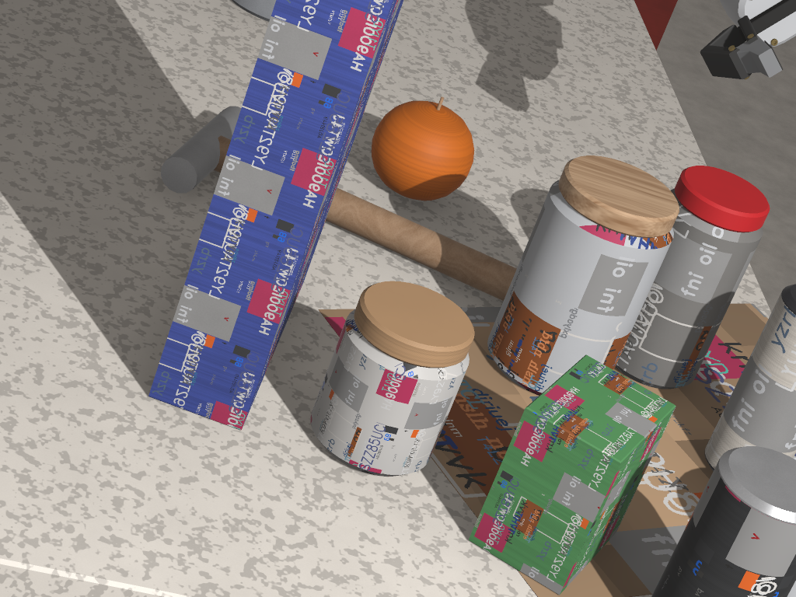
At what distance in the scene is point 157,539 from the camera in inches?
44.00

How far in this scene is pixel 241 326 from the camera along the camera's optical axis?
1.196 meters

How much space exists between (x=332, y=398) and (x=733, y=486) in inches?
9.62

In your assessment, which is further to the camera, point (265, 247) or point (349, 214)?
point (349, 214)

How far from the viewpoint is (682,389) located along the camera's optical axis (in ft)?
4.737

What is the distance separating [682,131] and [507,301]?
51.7cm

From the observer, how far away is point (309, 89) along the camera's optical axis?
1.123 metres

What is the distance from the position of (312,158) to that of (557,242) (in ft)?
0.786

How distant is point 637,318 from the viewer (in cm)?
141.1

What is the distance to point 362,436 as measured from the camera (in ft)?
3.987

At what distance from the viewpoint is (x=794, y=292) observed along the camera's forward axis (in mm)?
1311

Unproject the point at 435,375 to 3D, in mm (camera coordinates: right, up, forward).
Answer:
(22, -44, 1199)

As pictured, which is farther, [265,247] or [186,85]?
[186,85]

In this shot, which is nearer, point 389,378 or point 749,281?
point 389,378

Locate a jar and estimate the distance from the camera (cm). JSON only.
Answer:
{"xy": [583, 271], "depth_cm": 132.2}

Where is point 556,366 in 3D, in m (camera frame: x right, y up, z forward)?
(0.102, -0.044, 1.355)

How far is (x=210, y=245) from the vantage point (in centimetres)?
117.5

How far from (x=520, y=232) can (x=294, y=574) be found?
0.503 metres
